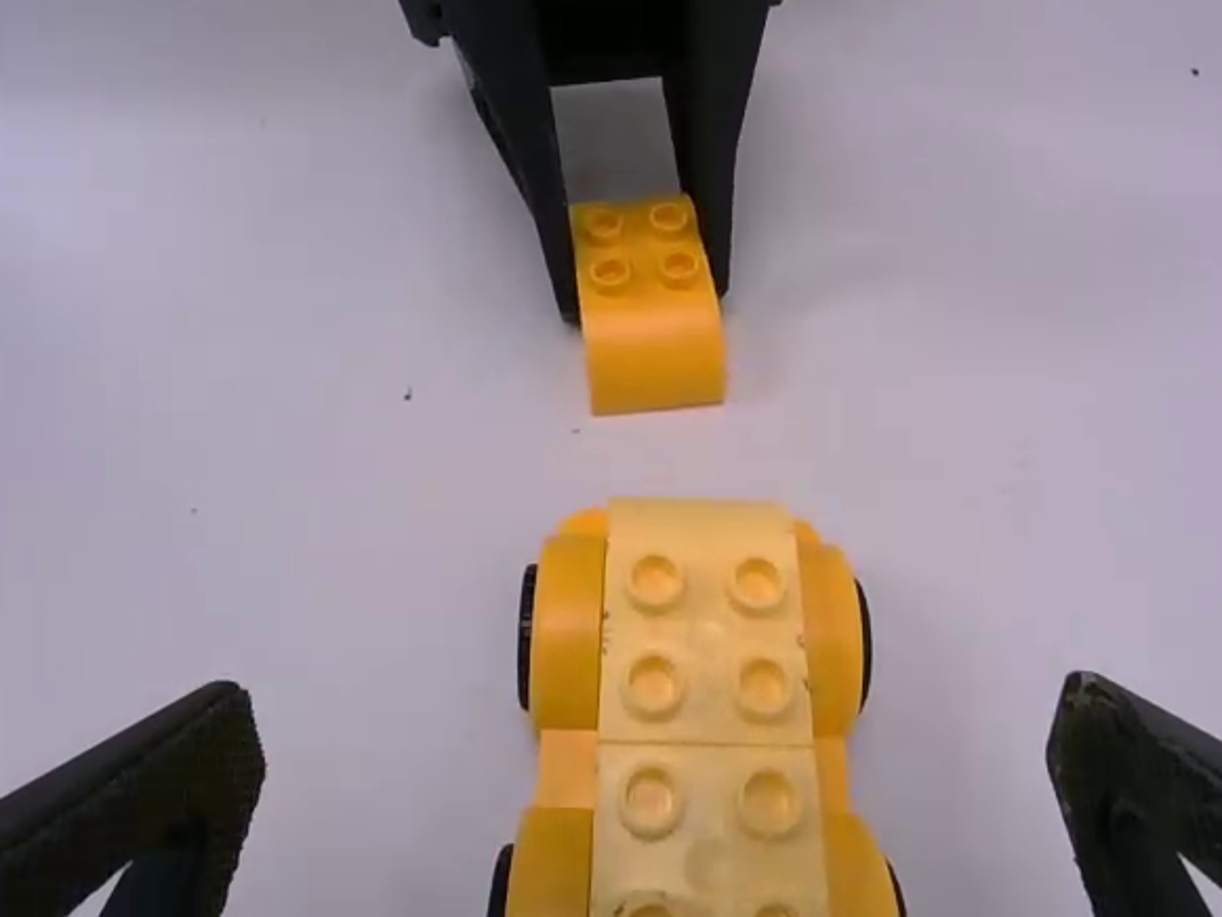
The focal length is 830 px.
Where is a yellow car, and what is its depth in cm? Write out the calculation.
Position in the image: (697, 634)
Edges: (524, 708), (861, 708)
Span in pixels = 861 − 524 = 337 px
Actual span ≈ 5.6 cm
Depth = focal length × actual span ÷ span in pixels = 830 × 5.6 ÷ 337 = 13.8 cm
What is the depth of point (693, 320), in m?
0.188
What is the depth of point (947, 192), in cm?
24.7
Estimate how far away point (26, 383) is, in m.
0.196
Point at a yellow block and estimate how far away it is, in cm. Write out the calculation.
Position in the image: (646, 284)
Edges: (638, 202), (661, 409)
Span in pixels = √((661 − 638)² + (409 − 202)²) = 208 px
Actual span ≈ 5.2 cm
Depth = focal length × actual span ÷ span in pixels = 830 × 5.2 ÷ 208 = 20.8 cm
